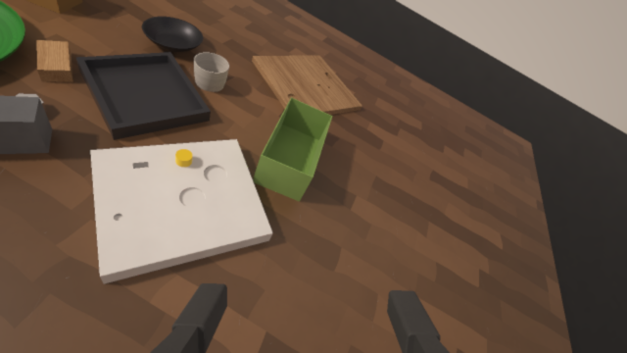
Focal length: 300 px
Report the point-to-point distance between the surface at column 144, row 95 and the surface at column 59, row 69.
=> 0.12 m
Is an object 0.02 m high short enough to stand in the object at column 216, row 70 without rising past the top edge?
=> yes
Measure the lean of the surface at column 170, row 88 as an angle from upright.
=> 90°
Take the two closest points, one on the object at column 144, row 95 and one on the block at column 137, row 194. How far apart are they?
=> 0.04 m
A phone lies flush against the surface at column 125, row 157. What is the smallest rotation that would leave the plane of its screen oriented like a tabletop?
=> 0°
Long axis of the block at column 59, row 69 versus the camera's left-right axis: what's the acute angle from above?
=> 64°
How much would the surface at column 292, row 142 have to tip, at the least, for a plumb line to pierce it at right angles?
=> 0°
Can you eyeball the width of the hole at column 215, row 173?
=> 0.03 m
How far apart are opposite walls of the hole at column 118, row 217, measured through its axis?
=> 0.01 m
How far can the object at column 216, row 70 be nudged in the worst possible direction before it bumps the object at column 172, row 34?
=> 0.05 m
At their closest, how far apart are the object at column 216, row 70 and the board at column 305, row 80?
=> 0.09 m
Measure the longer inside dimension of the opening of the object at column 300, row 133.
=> 0.16 m
